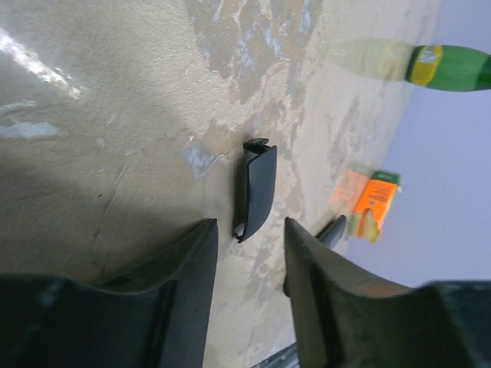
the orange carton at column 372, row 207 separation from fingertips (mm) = 430
